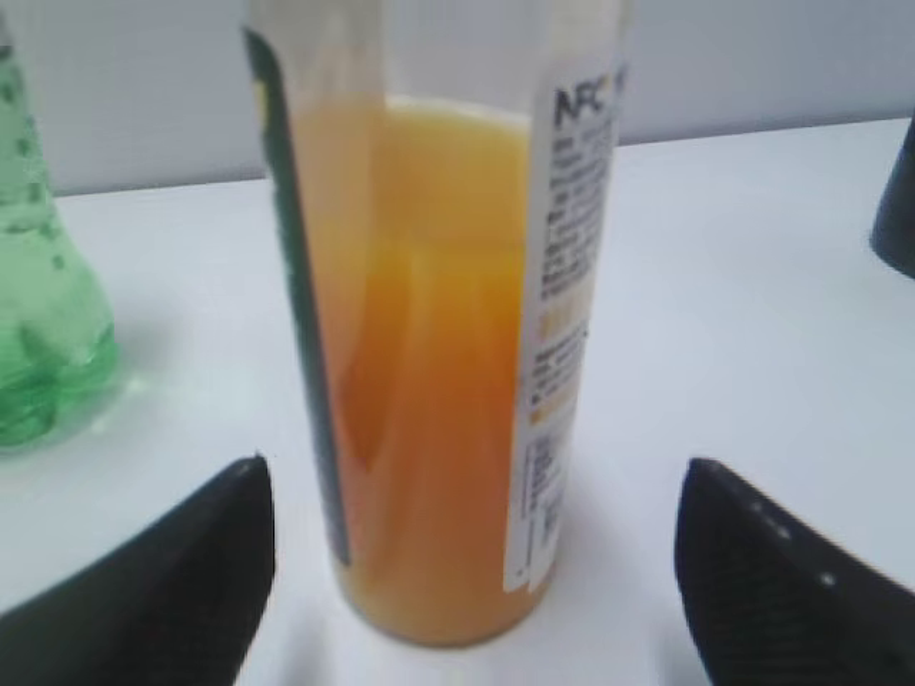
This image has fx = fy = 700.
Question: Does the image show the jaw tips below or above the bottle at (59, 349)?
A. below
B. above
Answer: A. below

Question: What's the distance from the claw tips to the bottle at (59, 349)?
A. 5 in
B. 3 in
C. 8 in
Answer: A. 5 in

